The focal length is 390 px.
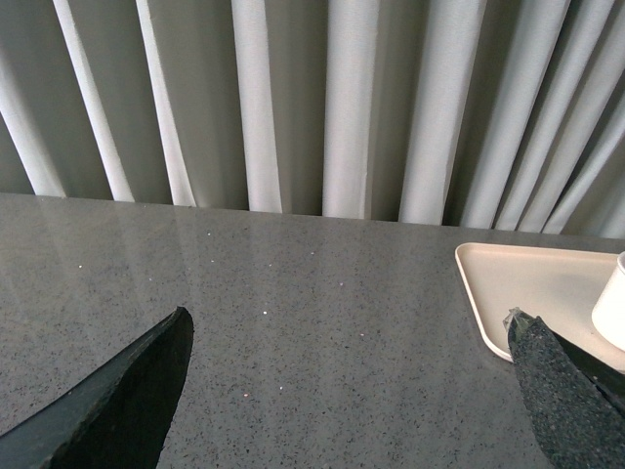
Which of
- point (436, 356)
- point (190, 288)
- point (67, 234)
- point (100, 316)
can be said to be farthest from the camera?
point (67, 234)

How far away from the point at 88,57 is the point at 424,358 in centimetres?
59.7

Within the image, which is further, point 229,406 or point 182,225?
point 182,225

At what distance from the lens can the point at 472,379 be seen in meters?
0.38

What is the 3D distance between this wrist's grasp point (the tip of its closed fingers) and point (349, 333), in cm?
34.2

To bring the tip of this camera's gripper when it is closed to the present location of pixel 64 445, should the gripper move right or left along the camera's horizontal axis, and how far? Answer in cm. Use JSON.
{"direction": "left", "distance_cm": 4.6}

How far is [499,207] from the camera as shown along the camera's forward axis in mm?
631

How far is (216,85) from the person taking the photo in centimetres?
59.9

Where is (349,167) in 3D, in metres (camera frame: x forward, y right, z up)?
(0.611, 0.059, 0.114)

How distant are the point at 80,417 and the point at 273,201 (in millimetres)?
610

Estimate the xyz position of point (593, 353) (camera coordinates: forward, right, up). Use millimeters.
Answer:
(413, 302, -121)

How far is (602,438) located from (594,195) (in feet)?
2.19

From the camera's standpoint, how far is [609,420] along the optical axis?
6.8 cm

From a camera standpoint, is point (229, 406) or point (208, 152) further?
point (208, 152)

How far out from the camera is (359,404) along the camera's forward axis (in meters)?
0.36

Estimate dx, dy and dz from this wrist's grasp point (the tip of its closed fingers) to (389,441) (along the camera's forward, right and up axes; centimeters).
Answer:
(22.6, 5.7, -14.8)

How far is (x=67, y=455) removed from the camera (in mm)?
57

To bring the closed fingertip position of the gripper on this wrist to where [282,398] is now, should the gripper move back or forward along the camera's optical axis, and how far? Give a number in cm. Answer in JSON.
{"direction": "forward", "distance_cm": 25.8}

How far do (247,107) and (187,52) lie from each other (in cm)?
11.1

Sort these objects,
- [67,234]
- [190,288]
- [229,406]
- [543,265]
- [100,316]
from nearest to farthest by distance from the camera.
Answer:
[229,406] < [100,316] < [190,288] < [543,265] < [67,234]

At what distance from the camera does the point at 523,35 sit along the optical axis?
0.48 meters

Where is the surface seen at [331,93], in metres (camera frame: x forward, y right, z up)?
(0.556, 0.028, 0.210)

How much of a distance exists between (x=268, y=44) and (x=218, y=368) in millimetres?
407

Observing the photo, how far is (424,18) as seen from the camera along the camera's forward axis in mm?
505

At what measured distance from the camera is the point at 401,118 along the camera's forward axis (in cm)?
58.9

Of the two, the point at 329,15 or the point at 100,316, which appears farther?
the point at 329,15

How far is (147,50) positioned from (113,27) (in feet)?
0.28
